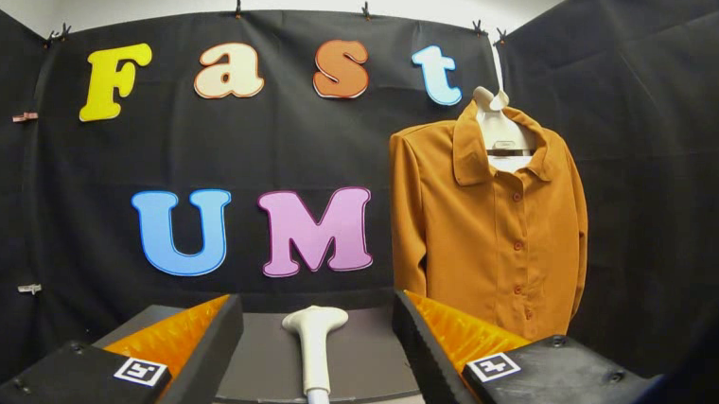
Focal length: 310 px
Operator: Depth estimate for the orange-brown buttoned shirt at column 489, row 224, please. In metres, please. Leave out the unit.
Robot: 0.511
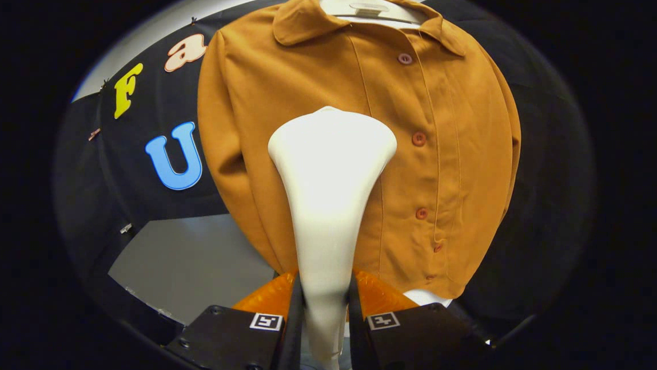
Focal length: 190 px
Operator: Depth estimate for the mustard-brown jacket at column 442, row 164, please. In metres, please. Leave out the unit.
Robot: 0.191
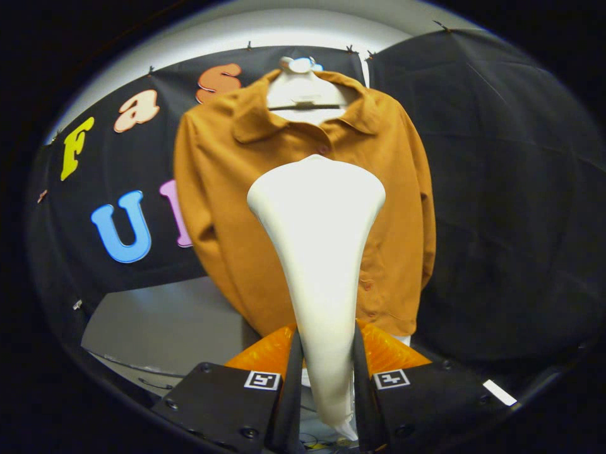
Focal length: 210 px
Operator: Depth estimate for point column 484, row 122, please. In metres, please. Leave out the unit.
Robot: 0.370
